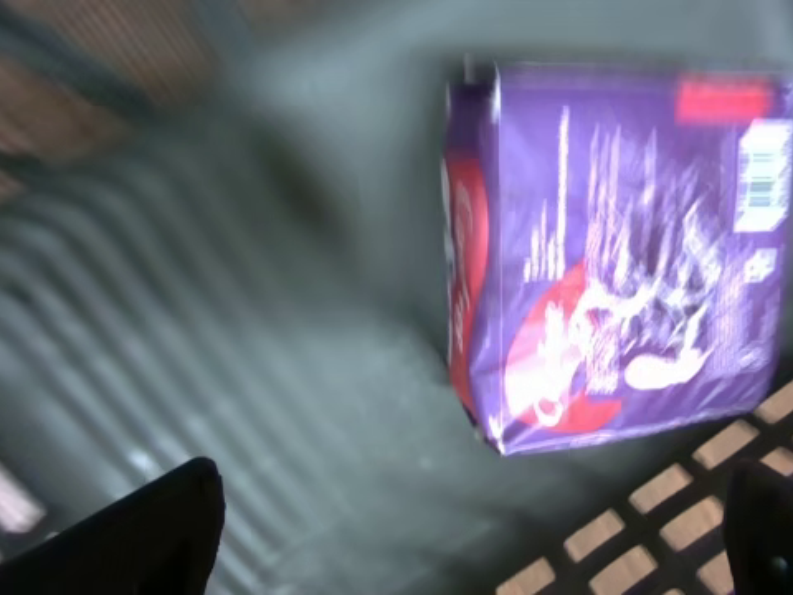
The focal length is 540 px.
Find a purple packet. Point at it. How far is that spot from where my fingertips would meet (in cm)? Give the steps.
Where the fingertips would meet: pixel (459, 489), depth ≈ 9.5 cm
Purple packet: pixel (618, 167), depth ≈ 16.8 cm
Forward = object depth - fingertip depth = 16.8 - 9.5 = 7.3 cm
Right of the fingertips ≈ 4.9 cm
Down from the fingertips ≈ -7.5 cm
Distance = sqrt(forward^2 + right^2 + down^2) = sqrt(7.3^2 + 4.9^2 + (-7.5)^2) = 11.6 cm
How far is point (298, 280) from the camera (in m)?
0.204
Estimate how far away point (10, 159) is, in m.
0.155
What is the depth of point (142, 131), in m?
0.174
